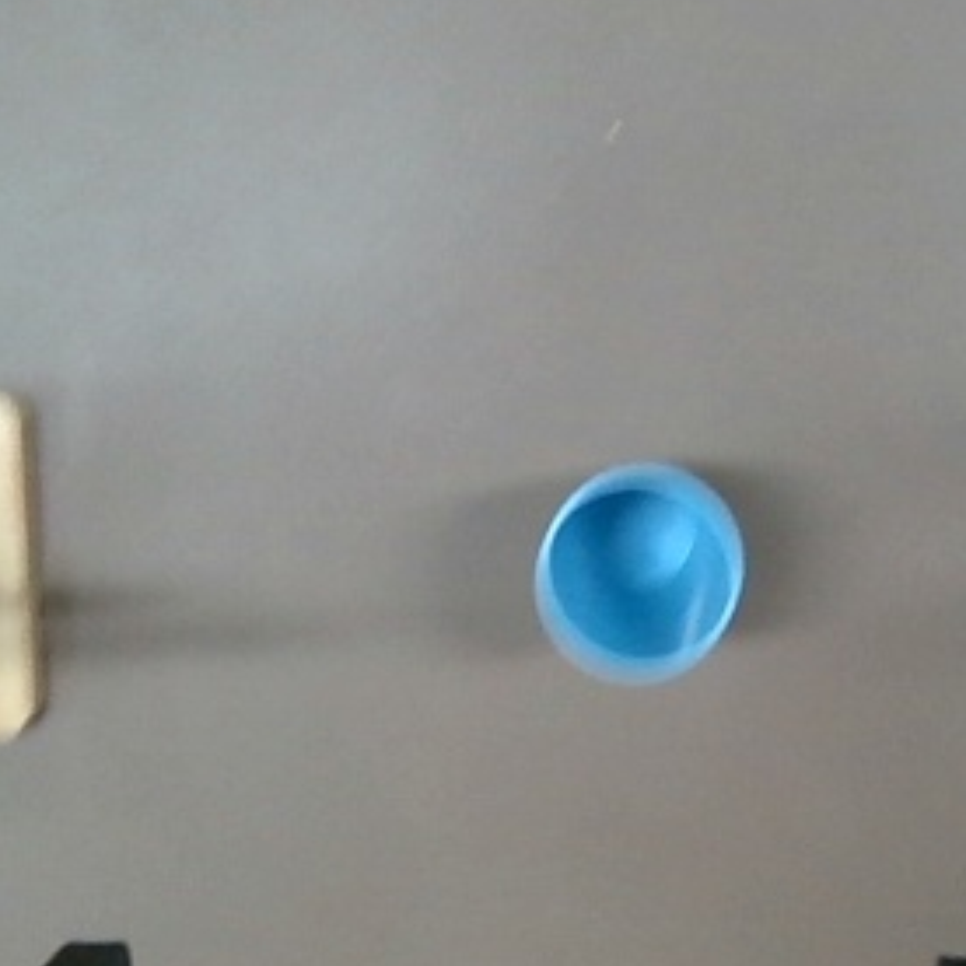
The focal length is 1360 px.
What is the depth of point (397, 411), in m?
0.62
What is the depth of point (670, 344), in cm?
61.8
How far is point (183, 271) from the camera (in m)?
0.62
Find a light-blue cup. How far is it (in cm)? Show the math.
Pixel: (635, 582)
Edge pixels: (537, 572), (743, 572)
Size in the image = 743 - 537 = 206 px
Real size ≈ 8.7 cm
Distance = focal length * real size / size in the image = 1360 * 8.7 / 206 = 57.4 cm
